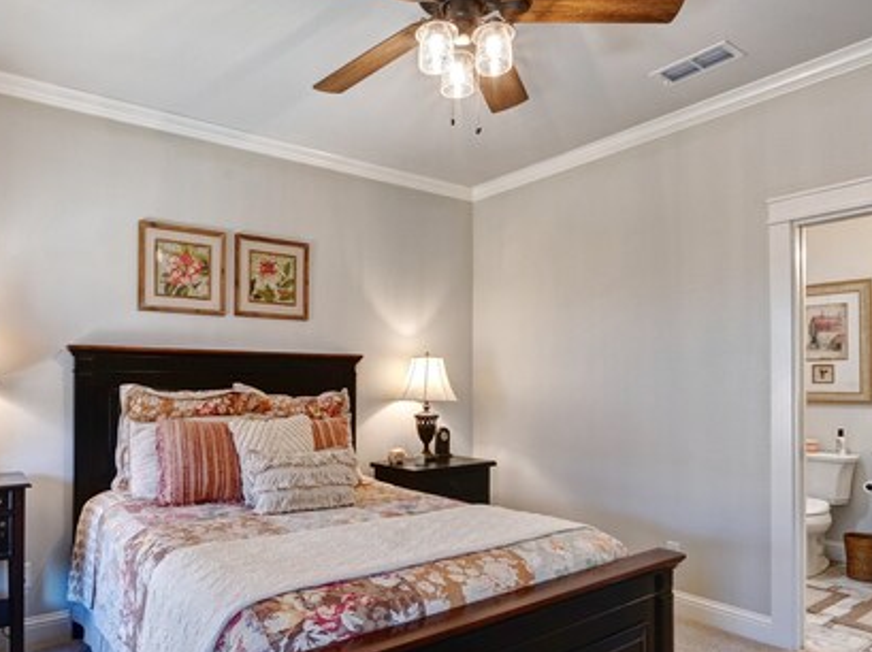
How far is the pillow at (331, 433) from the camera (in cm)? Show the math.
Edges: (312, 433), (351, 434)
True size ≈ 20.1 cm
Size in pixels = √((351 - 312)² + (434 - 433)²) = 39 px
Focal length ≈ 630 px
Depth = focal length · true size / size in pixels = 630 · 20.1 / 39 = 324.7 cm
